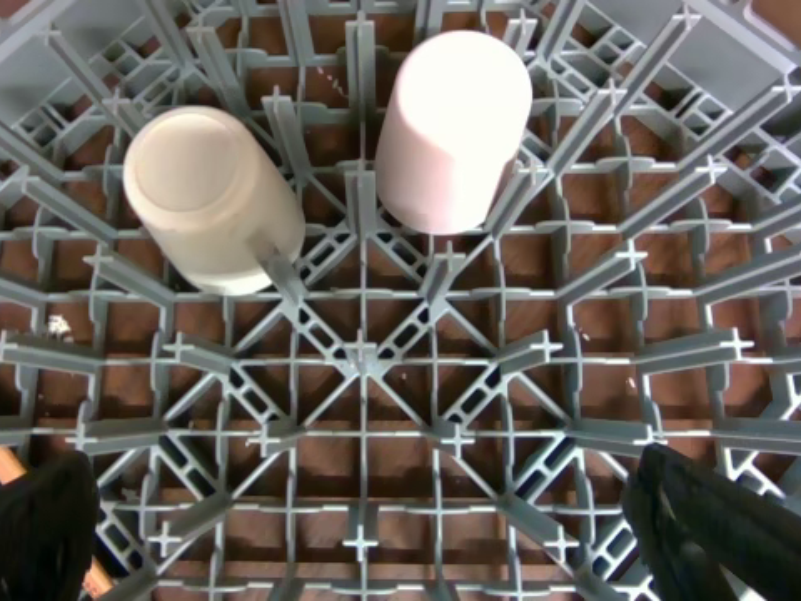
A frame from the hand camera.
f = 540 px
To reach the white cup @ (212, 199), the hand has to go left.
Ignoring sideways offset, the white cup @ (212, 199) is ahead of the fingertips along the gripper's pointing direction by 143 mm.
